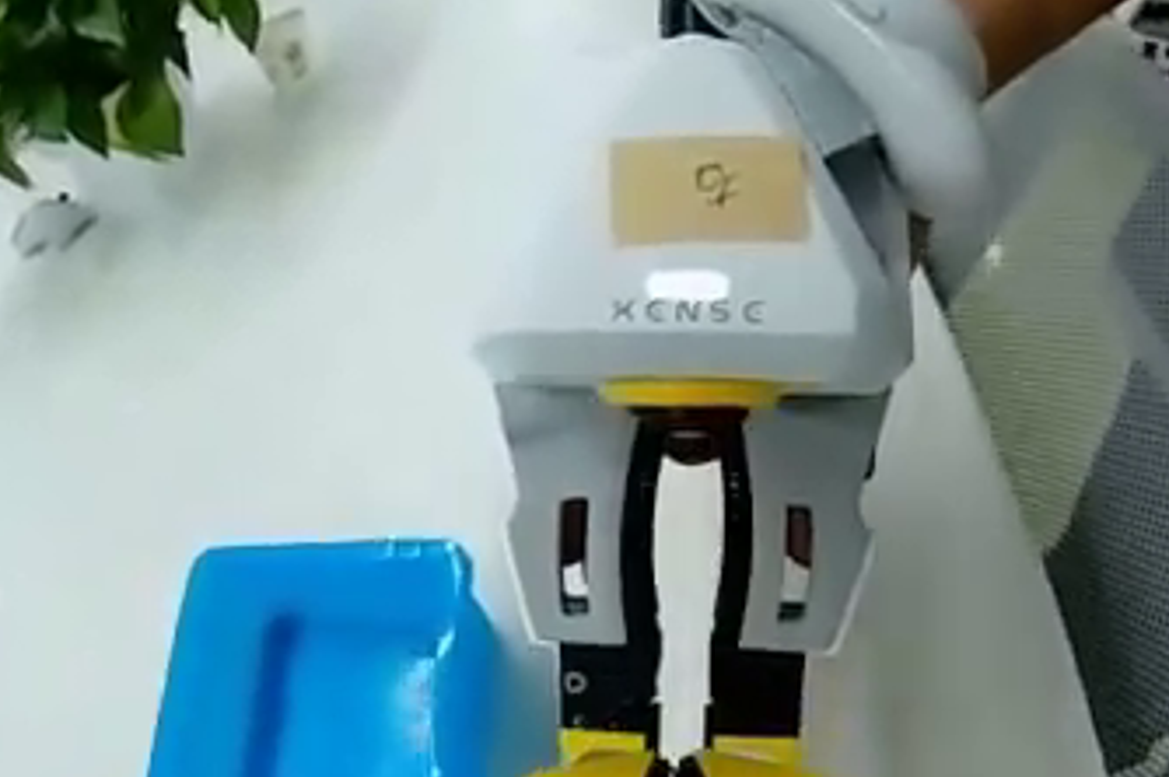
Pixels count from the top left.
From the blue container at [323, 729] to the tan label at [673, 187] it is 0.26 m.
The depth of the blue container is 0.25 m.
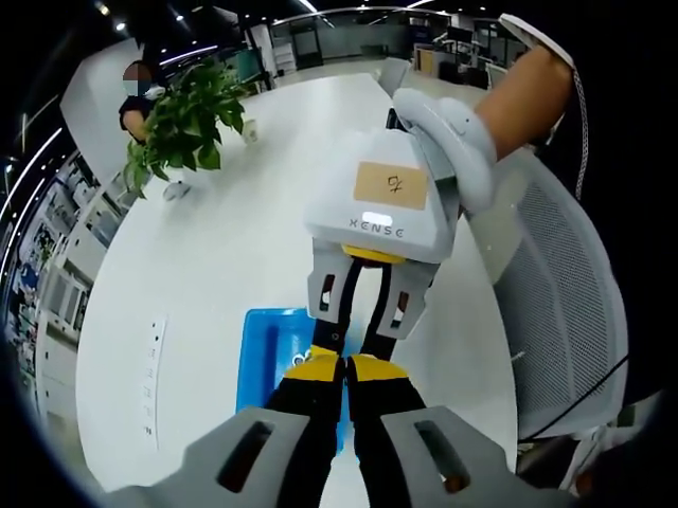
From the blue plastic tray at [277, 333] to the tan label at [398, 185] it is 0.27 m.
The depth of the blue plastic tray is 0.29 m.
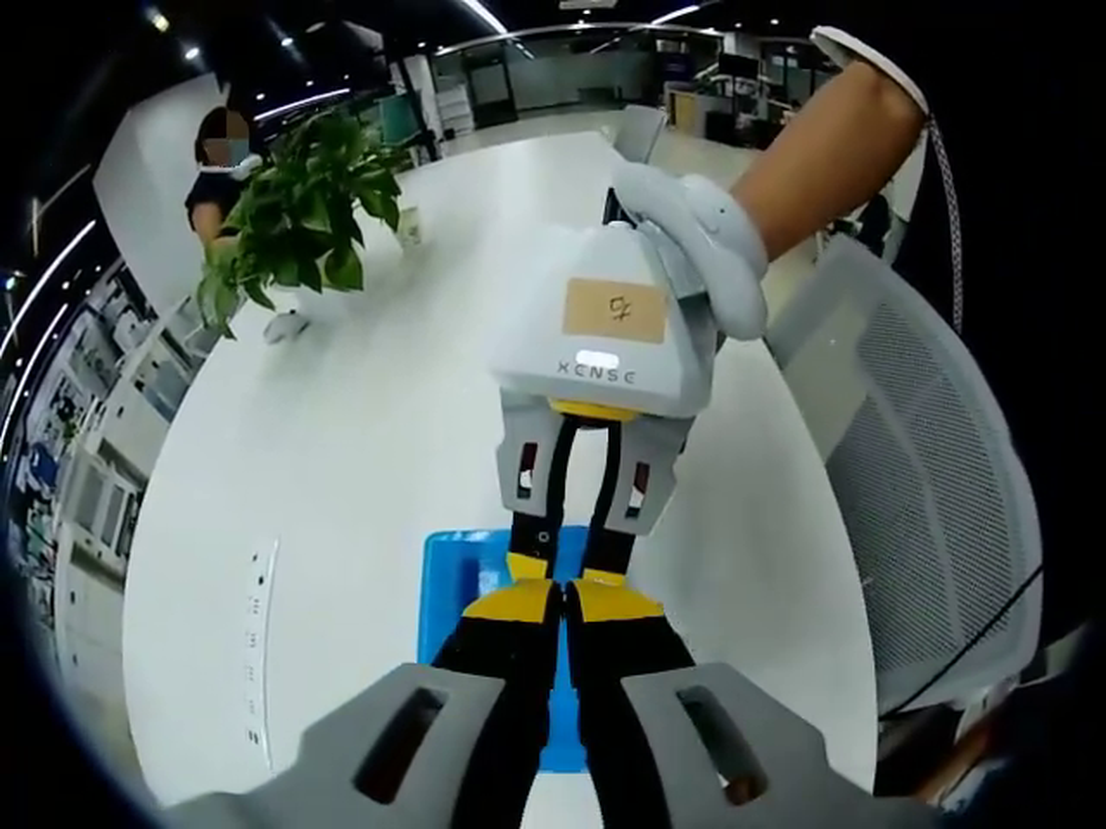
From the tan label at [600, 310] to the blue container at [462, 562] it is 0.24 m.
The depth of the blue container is 0.27 m.
